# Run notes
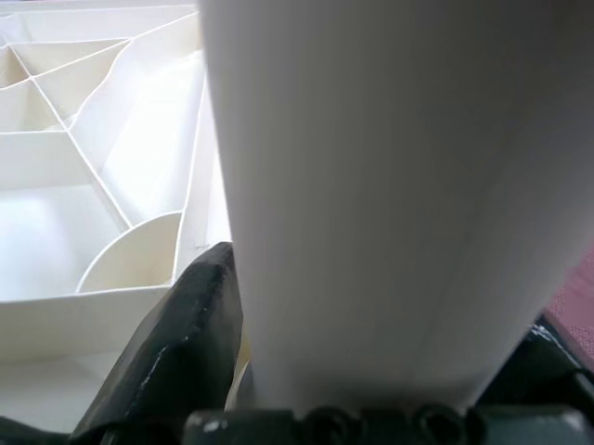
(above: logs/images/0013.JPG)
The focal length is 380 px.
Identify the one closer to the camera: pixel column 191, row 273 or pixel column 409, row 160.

The closer one is pixel column 409, row 160.

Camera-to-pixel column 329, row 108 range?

Its depth is about 46 millimeters.

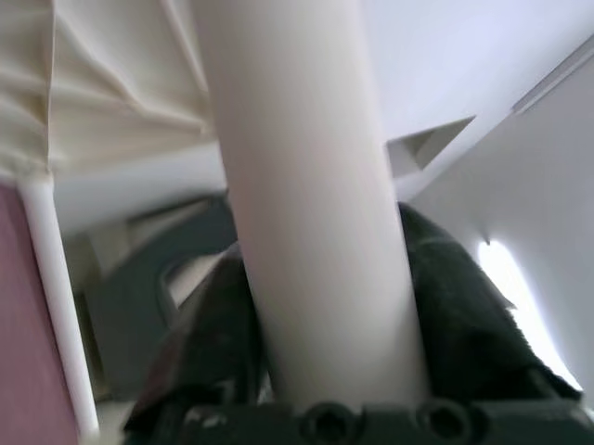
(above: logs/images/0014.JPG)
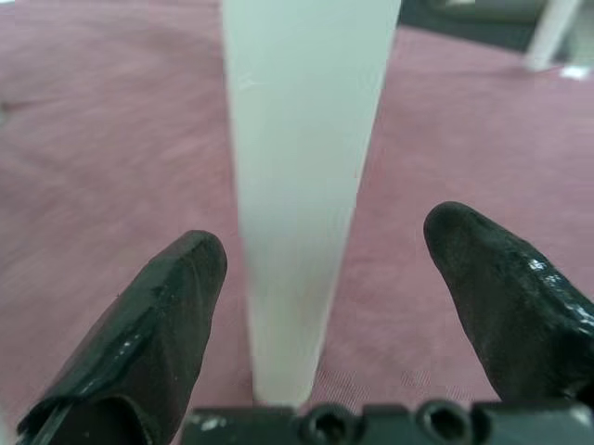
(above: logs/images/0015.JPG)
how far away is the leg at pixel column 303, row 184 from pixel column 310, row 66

About 25 millimeters, straight-line.

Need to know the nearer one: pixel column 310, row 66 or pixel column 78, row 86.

Pixel column 310, row 66 is closest.

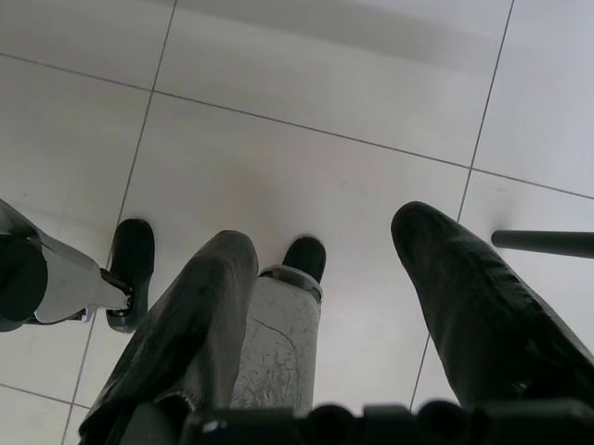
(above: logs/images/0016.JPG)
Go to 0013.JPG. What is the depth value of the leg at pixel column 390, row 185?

50 millimeters from the camera.

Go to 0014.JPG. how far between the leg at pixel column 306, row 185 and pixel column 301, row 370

My estimate is 32 millimeters.

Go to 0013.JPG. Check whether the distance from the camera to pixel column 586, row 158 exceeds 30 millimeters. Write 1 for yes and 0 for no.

1

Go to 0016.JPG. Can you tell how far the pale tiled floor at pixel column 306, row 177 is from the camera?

Maybe 618 millimeters.

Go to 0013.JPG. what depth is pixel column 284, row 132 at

Estimated at 50 millimeters.

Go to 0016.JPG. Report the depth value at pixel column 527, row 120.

Approximately 616 millimeters.

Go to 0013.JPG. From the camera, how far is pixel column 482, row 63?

Roughly 42 millimeters from the viewpoint.

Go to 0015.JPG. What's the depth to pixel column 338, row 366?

Approximately 163 millimeters.

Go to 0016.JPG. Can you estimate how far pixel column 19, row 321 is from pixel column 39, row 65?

The distance is about 515 millimeters.

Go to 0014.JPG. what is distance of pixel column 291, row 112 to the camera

Roughly 62 millimeters from the viewpoint.

